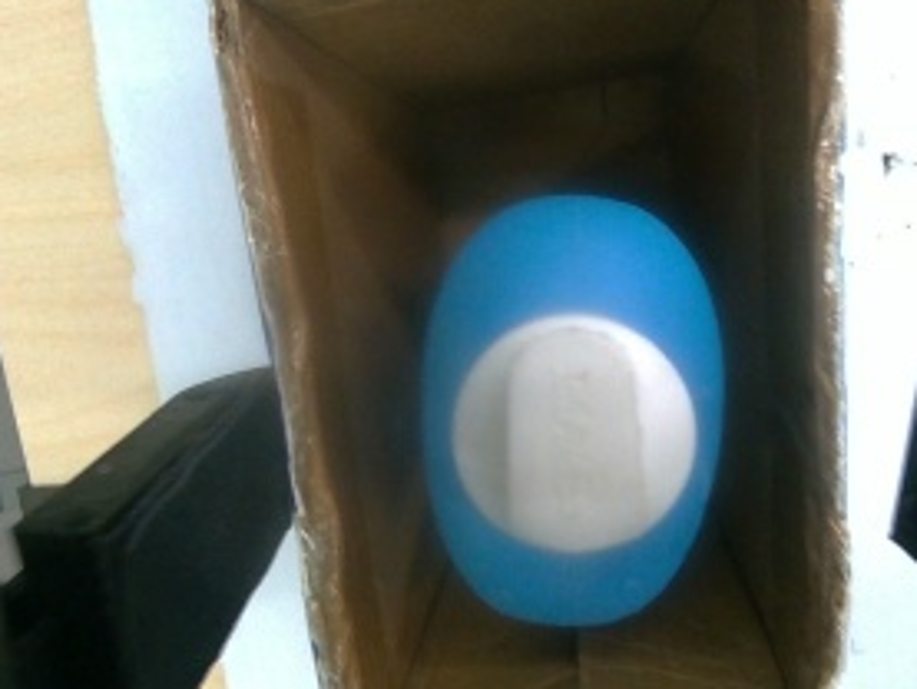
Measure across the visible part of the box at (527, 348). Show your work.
Real span ≈ 9.7 cm
Endpoints: (275, 353), (835, 344)
Span in pixels = √((835 - 275)² + (353 - 344)²) = 560 px
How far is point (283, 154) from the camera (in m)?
0.13
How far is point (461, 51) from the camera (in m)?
0.18
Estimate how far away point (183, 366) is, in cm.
31.1
